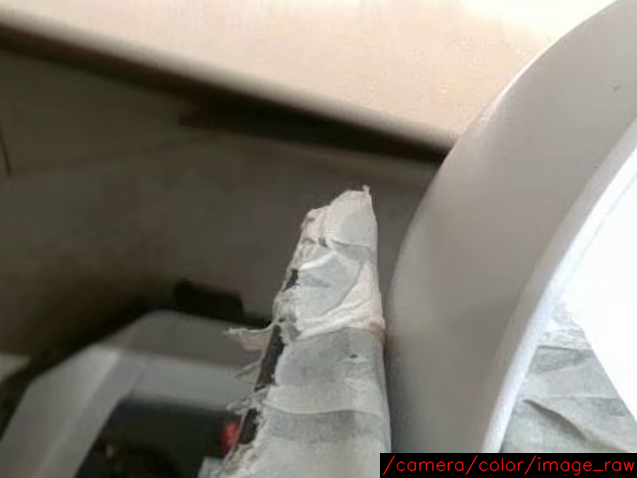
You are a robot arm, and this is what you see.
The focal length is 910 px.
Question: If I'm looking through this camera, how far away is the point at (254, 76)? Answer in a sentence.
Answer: The z-distance from the camera to the point at (254, 76) is 9.6 in.

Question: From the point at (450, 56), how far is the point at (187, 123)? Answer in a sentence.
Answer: The point at (450, 56) and the point at (187, 123) sit about 35.8 in from each other.

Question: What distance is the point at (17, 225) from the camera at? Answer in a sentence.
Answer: In this image, the depth of the point at (17, 225) is roughly 43.4 in.

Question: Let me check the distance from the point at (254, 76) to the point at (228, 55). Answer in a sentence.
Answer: Measured in 3D, the distance from the point at (254, 76) to the point at (228, 55) is 0.4 in.

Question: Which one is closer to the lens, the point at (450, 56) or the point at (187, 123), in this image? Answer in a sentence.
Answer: Of the point at (187, 123) and the point at (450, 56), the one nearer the lens is the point at (450, 56).

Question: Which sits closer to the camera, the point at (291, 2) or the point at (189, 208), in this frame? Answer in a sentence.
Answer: Of the point at (189, 208) and the point at (291, 2), the one nearer the lens is the point at (291, 2).

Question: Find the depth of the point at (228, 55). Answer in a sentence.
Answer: Relative to the camera, the point at (228, 55) sits at a depth of 9.5 in.

